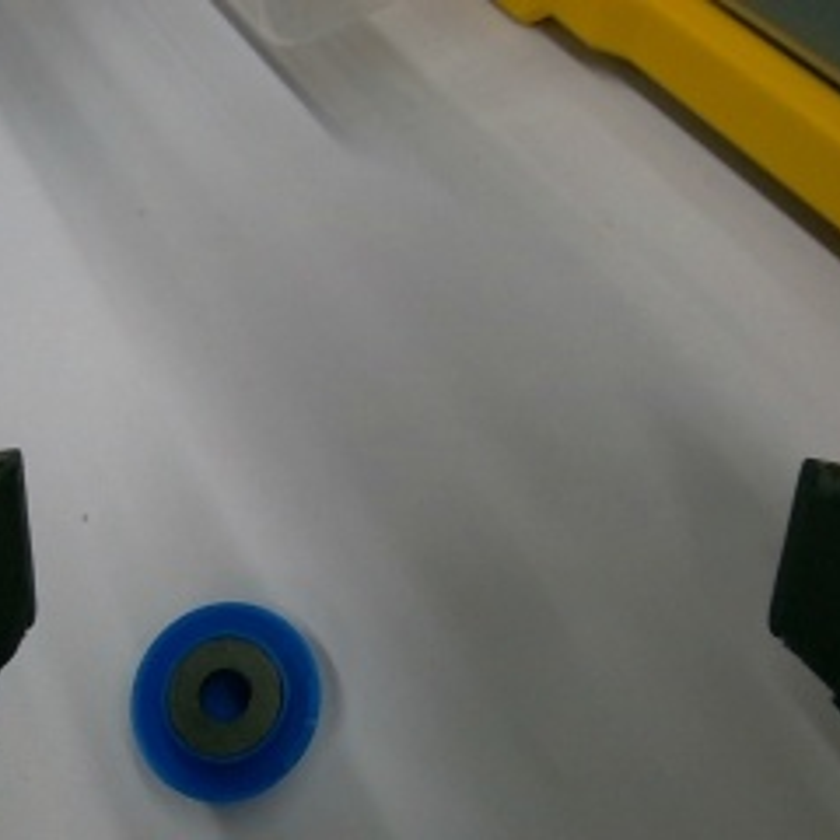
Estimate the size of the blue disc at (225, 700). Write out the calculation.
Real size ~ 2.9 cm
Endpoints: (155, 771), (296, 630)
Size in the image = sqrt((296 - 155)**2 + (771 - 630)**2) = 199 px
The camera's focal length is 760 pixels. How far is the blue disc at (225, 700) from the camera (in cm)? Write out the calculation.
Depth = focal length * real size / size in the image = 760 * 2.9 / 199 = 11.1 cm
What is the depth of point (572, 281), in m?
0.16
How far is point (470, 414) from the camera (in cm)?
14.5
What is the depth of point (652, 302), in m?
0.16
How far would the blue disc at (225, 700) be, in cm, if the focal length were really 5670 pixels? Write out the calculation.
Depth = focal length * real size / size in the image = 5670 * 2.9 / 199 = 82.6 cm
